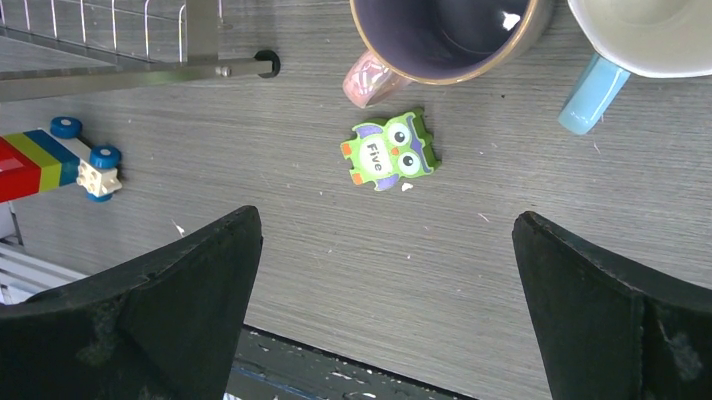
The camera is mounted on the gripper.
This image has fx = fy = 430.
Project the fingertip-to-green owl-shaped block vector onto the approach axis: how long is it?
A. 0.079m
B. 0.135m
Answer:
B
